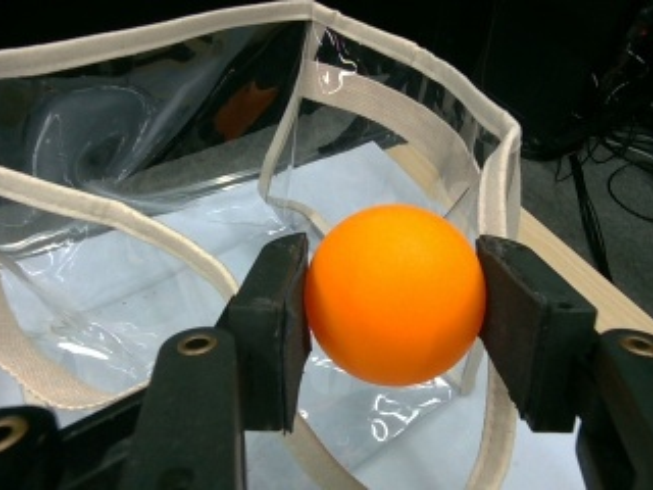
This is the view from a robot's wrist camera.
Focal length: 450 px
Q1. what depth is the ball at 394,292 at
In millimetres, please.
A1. Roughly 81 millimetres from the viewpoint.

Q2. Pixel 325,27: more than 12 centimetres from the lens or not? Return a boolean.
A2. True

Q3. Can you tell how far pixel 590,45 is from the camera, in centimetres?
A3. 124.6 centimetres or so.

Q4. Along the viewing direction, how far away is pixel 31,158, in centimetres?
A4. 22.3 centimetres.

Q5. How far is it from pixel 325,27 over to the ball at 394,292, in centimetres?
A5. roughly 25.0 centimetres

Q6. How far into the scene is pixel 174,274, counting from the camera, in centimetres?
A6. 36.7 centimetres.

